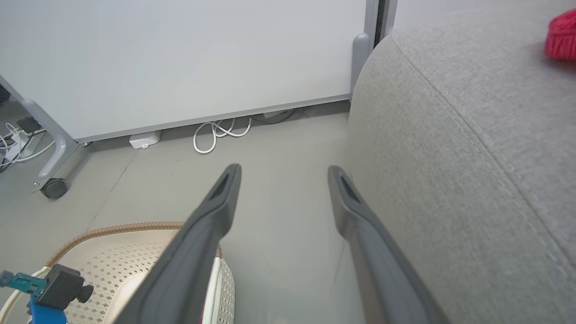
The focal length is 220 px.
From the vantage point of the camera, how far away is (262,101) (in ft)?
2.179

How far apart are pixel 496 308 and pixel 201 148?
2.369 ft

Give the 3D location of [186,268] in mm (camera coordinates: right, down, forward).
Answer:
(-28, 30, 61)

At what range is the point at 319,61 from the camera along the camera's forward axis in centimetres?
58.4

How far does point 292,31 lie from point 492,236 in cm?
55.0

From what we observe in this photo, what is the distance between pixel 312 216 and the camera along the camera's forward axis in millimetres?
494

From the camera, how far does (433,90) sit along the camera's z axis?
0.186m

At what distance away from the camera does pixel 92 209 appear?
1.975 ft

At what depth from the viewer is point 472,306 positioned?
11.6cm

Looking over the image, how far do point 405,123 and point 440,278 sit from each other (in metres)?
0.128

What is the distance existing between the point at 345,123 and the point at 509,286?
0.619 metres

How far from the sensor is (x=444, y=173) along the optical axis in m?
0.152

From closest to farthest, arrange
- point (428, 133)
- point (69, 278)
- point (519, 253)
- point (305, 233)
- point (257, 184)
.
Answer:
point (519, 253), point (428, 133), point (69, 278), point (305, 233), point (257, 184)

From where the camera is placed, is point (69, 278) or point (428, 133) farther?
point (69, 278)

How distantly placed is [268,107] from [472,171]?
596mm

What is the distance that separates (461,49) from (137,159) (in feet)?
2.771

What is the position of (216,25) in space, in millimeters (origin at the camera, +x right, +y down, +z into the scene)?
(-161, -315, 507)

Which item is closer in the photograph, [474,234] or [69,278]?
[474,234]

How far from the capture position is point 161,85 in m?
0.607

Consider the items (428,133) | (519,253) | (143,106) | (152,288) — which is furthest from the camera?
(143,106)

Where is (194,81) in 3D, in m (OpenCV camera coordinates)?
(-0.252, -0.218, 0.603)

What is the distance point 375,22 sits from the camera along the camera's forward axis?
0.522m

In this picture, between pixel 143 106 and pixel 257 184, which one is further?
pixel 143 106
